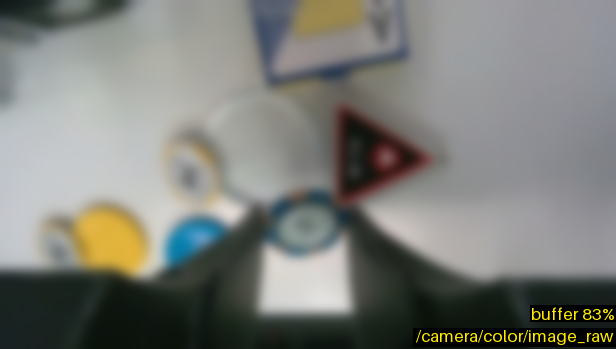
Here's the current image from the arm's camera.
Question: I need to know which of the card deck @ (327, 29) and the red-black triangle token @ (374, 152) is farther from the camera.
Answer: That would be the red-black triangle token.

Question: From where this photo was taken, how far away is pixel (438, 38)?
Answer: Looks like 15 centimeters.

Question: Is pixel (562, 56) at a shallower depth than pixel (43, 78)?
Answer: Yes

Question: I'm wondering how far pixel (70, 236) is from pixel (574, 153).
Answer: approx 30 centimeters

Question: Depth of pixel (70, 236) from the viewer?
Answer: It's roughly 20 centimeters from the lens.

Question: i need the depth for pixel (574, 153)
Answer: Looks like 16 centimeters.

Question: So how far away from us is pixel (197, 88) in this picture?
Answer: Pixel (197, 88) sits about 17 centimeters away.

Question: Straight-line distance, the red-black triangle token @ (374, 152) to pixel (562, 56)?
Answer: About 10 centimeters, straight-line.

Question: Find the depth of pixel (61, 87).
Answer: About 18 centimeters from the camera.

